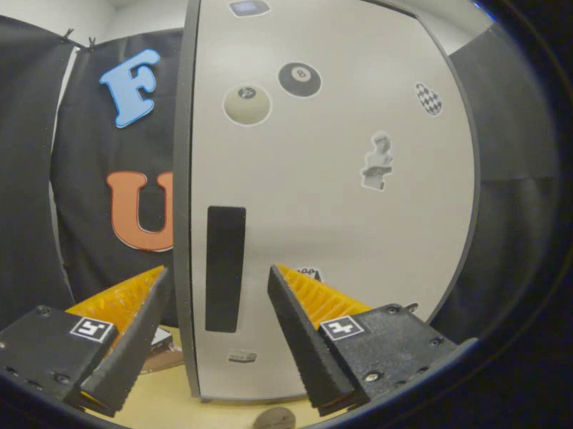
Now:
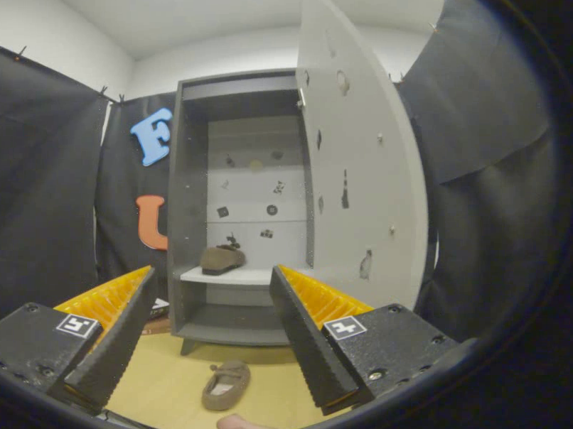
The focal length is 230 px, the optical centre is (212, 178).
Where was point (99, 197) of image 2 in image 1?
[57, 173]
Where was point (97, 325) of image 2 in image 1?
on the gripper
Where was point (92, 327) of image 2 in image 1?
on the gripper
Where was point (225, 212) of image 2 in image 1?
hidden
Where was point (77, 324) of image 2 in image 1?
on the gripper
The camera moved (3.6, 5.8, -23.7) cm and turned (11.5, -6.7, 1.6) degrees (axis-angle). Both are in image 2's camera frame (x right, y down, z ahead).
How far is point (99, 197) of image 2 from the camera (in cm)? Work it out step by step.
Match in image 1: (57, 173)
Lens distortion: too large to triangulate
Depth by eye ≈ 118.7 cm
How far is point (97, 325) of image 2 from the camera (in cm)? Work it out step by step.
Match in image 1: it moves with the camera, so can't triangulate
Depth by eye ≈ 6.6 cm
